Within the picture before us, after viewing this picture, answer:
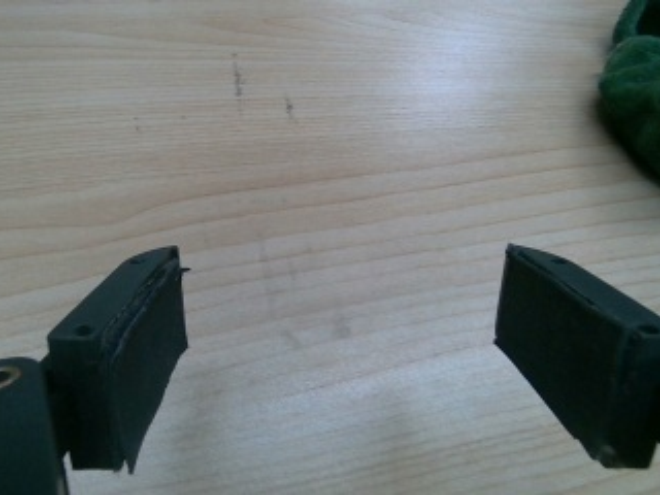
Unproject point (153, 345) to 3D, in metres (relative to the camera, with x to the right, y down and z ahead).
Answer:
(-0.032, 0.018, 0.078)

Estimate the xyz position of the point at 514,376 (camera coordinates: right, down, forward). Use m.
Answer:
(0.057, 0.040, 0.144)

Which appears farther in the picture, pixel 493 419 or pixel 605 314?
pixel 493 419

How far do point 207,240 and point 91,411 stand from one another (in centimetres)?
9.4

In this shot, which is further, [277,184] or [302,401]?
[277,184]

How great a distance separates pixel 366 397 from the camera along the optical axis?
0.440 feet

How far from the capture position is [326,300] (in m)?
0.148

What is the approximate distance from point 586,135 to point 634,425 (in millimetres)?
171

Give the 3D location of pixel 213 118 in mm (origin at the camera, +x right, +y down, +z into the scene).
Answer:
(-49, -54, 183)

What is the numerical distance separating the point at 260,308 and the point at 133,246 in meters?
0.049

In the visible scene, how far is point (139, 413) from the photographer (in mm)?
72

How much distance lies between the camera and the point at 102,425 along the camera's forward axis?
2.50 inches

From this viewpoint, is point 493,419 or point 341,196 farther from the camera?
point 341,196

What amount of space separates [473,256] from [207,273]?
9.4cm

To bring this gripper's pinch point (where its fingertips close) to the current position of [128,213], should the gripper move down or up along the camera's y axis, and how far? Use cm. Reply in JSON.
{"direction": "up", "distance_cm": 2.0}

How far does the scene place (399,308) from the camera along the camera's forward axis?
0.151 meters

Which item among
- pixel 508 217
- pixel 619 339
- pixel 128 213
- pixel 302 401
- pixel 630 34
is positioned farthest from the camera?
pixel 630 34

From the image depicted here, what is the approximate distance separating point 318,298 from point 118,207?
79 mm

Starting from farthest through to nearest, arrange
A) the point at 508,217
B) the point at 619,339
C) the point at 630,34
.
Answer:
the point at 630,34 → the point at 508,217 → the point at 619,339

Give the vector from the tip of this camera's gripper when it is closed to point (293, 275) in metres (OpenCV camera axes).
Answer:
(-0.013, 0.002, 0.037)

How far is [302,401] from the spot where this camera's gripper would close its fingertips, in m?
0.042

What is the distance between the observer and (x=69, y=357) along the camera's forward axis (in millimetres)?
62

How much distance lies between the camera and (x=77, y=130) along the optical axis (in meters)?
0.170

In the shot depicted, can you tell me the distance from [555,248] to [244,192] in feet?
0.387

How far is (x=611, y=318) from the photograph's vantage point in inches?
2.84

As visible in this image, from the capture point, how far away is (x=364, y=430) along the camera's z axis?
0.129m

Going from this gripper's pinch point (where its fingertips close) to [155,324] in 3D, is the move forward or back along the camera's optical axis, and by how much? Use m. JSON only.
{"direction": "back", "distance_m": 0.036}
